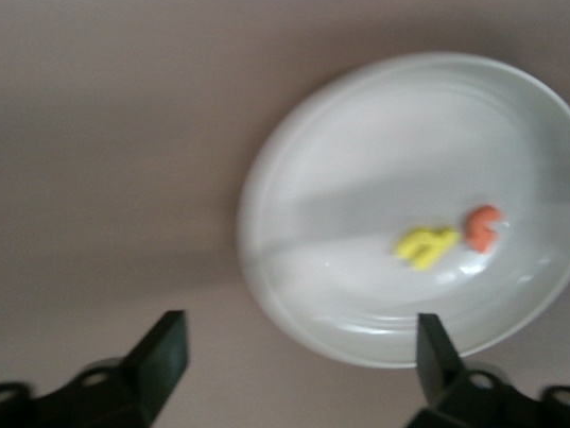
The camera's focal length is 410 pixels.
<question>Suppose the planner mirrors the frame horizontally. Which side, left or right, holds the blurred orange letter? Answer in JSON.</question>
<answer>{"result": "left"}</answer>
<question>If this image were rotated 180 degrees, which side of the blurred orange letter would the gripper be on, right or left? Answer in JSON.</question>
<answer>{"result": "right"}</answer>
